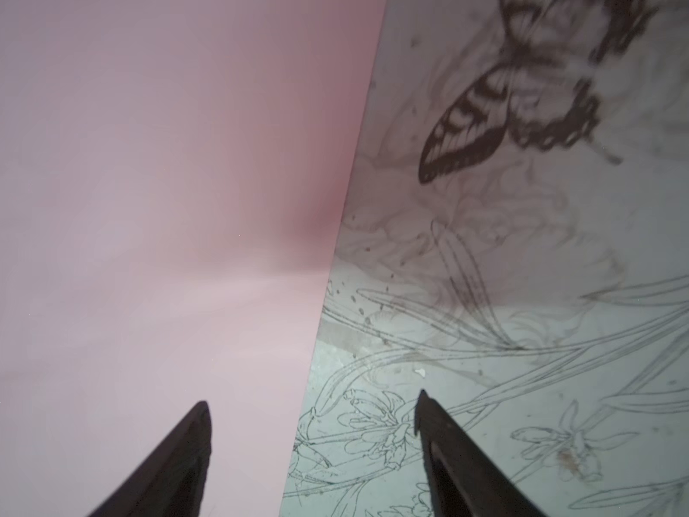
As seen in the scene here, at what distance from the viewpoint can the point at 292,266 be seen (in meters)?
0.130

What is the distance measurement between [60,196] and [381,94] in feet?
0.526

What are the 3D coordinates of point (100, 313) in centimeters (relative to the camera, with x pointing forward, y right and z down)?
(14.5, -13.3, 2.8)

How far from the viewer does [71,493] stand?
0.604 feet

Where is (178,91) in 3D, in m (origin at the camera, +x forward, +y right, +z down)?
(0.115, -0.071, -0.066)

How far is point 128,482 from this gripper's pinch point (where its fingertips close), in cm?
5.0

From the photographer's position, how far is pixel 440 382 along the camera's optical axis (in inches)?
5.43

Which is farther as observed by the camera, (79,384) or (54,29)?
(79,384)

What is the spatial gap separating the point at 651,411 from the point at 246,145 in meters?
0.194

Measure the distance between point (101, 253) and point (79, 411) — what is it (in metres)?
0.103

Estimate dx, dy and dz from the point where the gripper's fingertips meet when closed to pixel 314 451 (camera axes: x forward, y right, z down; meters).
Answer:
(0.060, -0.005, 0.047)

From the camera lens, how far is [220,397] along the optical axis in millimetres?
151

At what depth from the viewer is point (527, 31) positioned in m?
0.103

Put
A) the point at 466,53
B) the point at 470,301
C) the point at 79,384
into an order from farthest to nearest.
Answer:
the point at 79,384, the point at 470,301, the point at 466,53

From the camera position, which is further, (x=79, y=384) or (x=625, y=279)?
(x=79, y=384)

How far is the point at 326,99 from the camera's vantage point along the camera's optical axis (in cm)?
11.2

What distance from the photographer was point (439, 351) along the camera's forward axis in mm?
134

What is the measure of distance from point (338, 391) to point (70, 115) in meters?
0.176

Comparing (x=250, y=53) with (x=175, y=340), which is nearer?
(x=250, y=53)

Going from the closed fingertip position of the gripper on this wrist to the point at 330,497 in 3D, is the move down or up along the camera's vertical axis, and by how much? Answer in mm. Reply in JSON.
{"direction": "down", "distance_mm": 73}

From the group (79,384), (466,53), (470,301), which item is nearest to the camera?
(466,53)

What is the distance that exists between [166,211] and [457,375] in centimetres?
15.0

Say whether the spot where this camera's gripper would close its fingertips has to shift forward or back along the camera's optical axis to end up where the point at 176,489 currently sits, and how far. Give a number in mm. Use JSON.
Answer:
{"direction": "back", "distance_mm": 26}

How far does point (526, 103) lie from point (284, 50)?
0.090m

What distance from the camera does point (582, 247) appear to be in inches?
4.69

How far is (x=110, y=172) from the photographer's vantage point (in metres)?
0.126

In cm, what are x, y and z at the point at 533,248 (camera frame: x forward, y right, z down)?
(12.0, 7.2, -0.4)
